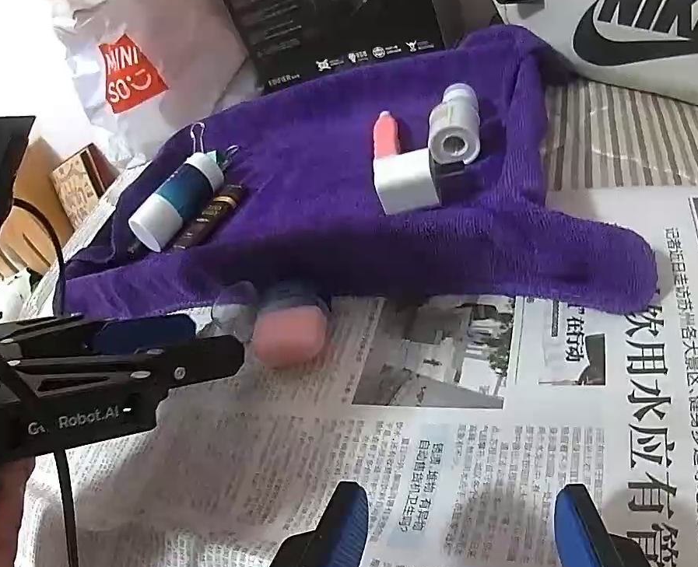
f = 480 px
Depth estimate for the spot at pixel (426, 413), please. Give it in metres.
0.167 m
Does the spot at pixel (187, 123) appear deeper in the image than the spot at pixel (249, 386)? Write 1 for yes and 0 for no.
1
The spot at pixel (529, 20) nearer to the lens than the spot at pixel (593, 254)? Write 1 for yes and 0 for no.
0
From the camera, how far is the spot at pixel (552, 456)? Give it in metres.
0.135 m
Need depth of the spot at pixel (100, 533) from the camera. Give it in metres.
0.187 m
